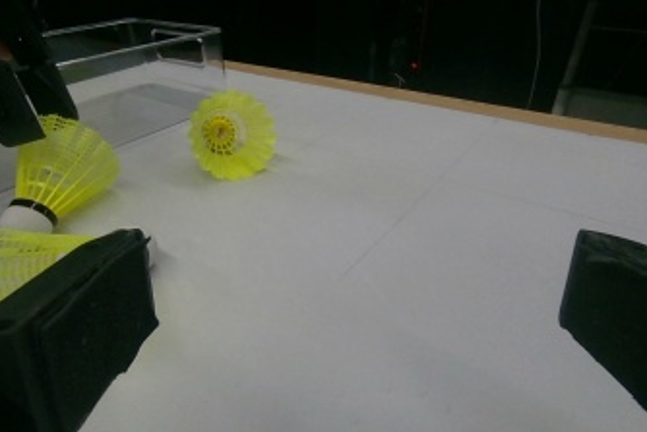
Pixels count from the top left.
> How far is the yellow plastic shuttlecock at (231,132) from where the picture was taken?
approx. 0.330 meters
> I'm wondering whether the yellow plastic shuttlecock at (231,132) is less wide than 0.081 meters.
yep
